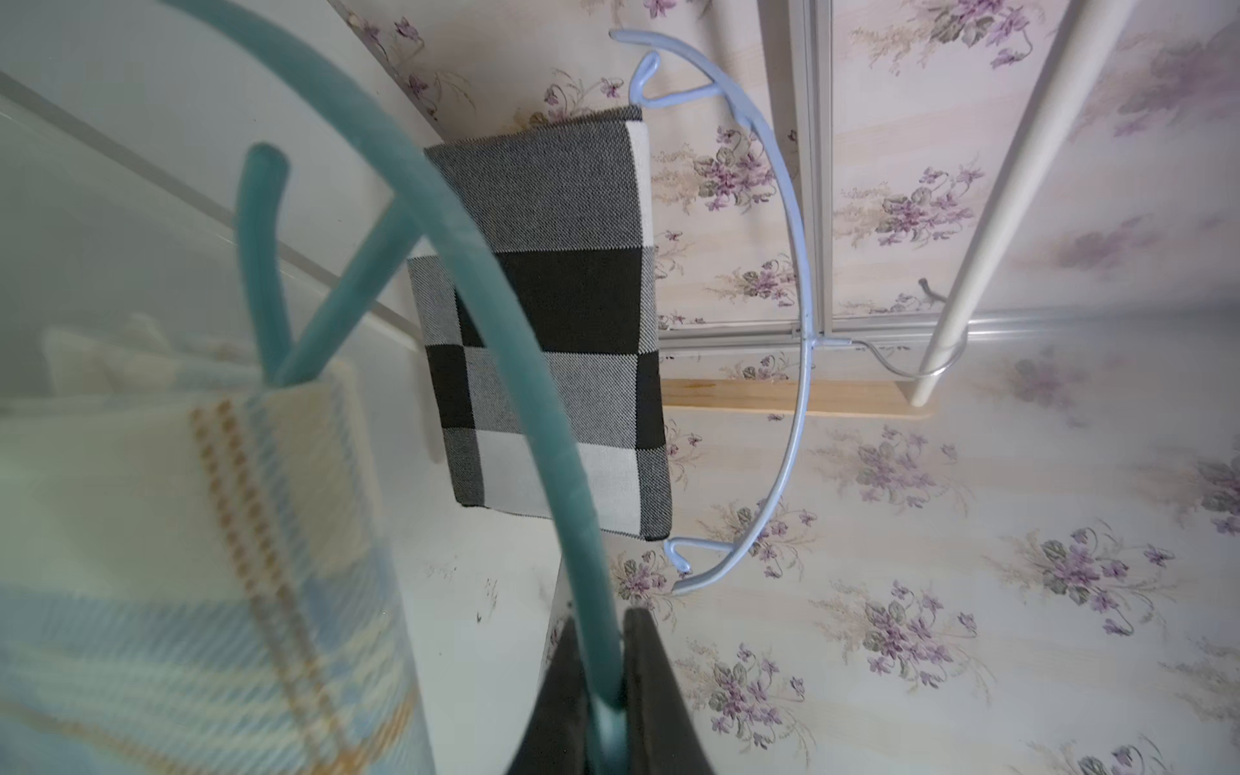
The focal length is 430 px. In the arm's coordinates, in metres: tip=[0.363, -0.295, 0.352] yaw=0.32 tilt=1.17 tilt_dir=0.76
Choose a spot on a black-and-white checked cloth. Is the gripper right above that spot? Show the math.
Black-and-white checked cloth: pixel (553, 186)
Spot straight below the gripper: (58, 463)
Gap right in the image ≈ 0.180 m
Gap up in the image ≈ 0.165 m
Image right, in the arm's axes = (cos(yaw), sin(yaw)) = (cos(0.32), sin(0.32)) = (0.949, 0.315)
Image up, in the arm's axes = (-sin(yaw), cos(yaw)) = (-0.315, 0.949)
Move = gap right × image right + gap up × image up = 0.180 × (0.949, 0.315) + 0.165 × (-0.315, 0.949) = (0.119, 0.213) m
Goal = tip + move = (0.363, -0.295) + (0.119, 0.213) = (0.482, -0.082) m
Length of the move = √(0.119² + 0.213²) = 0.244 m
Lined up (within 0.02 m)? 0.244 ≥ 0.02, so no
